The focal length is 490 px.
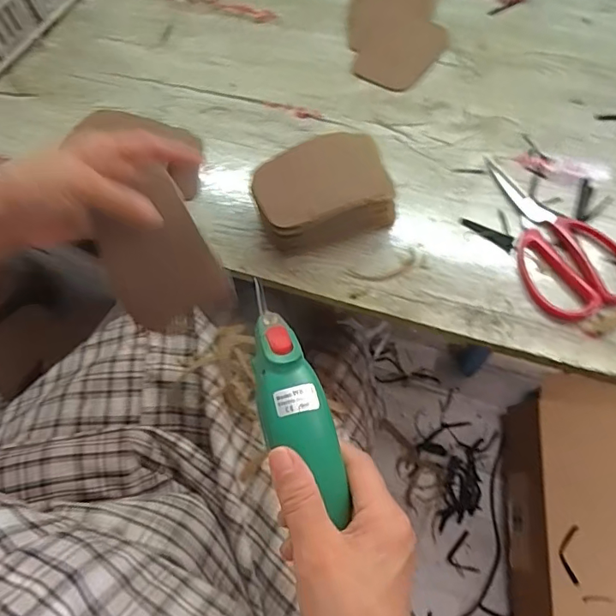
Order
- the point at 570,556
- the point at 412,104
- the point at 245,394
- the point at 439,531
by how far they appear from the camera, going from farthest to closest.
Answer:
the point at 439,531 > the point at 570,556 > the point at 412,104 > the point at 245,394

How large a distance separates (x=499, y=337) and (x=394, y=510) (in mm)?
219

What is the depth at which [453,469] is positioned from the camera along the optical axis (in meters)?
0.892

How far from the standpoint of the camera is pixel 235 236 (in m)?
0.497

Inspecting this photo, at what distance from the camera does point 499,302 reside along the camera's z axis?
0.443 meters

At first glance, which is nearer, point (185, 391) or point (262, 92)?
point (185, 391)

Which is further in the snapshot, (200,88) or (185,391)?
(200,88)

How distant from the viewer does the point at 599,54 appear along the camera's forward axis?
1.916 feet

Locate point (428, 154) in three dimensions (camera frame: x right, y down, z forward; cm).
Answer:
(13.2, -16.8, 52.6)

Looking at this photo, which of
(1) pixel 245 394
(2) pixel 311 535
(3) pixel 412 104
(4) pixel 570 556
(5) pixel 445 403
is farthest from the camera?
(5) pixel 445 403

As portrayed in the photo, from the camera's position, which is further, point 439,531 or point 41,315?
point 439,531

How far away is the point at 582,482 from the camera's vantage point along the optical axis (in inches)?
31.23

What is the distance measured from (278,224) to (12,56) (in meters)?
0.472

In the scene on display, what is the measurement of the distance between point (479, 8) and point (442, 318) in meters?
0.463

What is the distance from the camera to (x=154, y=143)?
14.90 inches

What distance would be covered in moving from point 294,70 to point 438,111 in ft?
0.604

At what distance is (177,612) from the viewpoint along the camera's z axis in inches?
10.21

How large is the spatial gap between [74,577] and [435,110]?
538 mm

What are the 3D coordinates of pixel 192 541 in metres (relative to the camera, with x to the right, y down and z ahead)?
(-0.080, 0.162, 0.354)

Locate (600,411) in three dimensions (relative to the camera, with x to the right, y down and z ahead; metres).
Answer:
(0.488, 0.172, 0.821)

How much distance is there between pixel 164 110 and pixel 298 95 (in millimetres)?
161

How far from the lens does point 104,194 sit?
13.28 inches

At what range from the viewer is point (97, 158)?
1.159 ft
